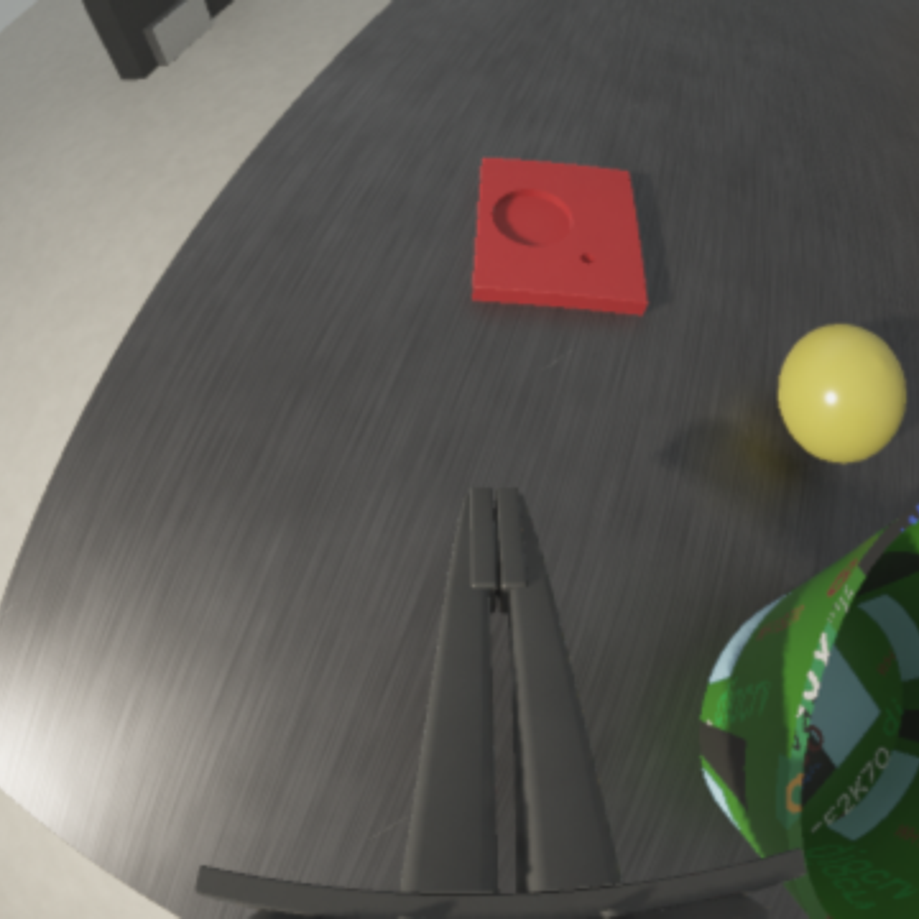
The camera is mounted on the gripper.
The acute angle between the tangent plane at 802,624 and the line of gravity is 10 degrees.
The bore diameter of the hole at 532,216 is 3.8 cm.
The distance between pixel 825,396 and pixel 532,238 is 14.6 cm.
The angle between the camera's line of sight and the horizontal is 71 degrees.
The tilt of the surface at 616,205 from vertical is 90 degrees.
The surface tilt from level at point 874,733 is 0 degrees.
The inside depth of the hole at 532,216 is 0.5 cm.
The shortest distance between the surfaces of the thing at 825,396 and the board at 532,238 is 6.5 cm.
